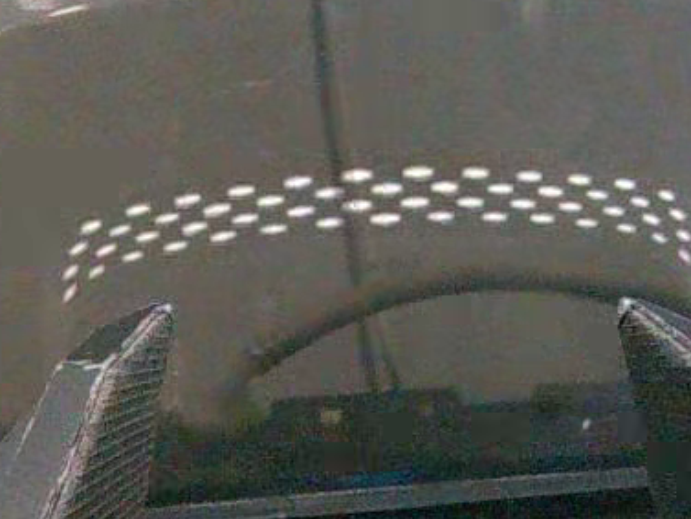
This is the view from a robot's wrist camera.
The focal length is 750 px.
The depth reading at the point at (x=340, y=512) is 34 cm.
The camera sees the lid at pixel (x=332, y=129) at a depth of 28 cm.
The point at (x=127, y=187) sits 28 cm from the camera.
